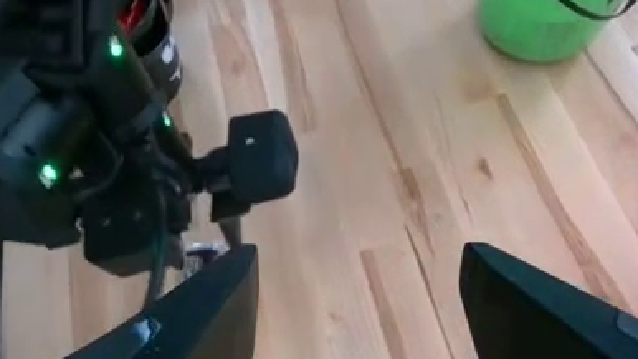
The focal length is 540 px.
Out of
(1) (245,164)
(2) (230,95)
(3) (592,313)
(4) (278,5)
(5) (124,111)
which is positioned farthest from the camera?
(4) (278,5)

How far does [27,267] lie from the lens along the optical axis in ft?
1.61

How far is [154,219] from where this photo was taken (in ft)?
0.96

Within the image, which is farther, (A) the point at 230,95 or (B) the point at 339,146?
(A) the point at 230,95

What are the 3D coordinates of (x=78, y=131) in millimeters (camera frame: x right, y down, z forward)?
(-118, -23, 263)

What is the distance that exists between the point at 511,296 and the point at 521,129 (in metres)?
0.43

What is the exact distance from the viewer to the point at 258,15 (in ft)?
1.95

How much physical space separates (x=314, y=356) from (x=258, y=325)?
5.3 centimetres

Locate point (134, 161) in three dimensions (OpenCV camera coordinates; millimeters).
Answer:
(-105, -10, 307)

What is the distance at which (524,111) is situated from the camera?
1.623 feet

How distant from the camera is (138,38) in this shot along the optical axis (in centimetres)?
46.3

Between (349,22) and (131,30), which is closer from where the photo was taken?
(131,30)

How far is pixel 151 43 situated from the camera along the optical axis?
0.48 metres

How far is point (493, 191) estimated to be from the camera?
463 mm

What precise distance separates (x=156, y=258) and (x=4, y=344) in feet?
0.88

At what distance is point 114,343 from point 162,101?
0.911ft

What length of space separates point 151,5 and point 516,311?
452mm

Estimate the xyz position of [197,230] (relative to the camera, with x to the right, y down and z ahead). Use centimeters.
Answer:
(-10.9, 4.6, 48.3)

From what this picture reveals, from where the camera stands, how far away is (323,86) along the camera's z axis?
21.15 inches

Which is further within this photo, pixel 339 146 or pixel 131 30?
pixel 339 146

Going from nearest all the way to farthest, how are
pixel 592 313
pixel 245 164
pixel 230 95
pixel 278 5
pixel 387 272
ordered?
pixel 592 313 < pixel 245 164 < pixel 387 272 < pixel 230 95 < pixel 278 5

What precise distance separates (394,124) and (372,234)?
111 mm

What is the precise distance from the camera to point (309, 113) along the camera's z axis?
0.53 m
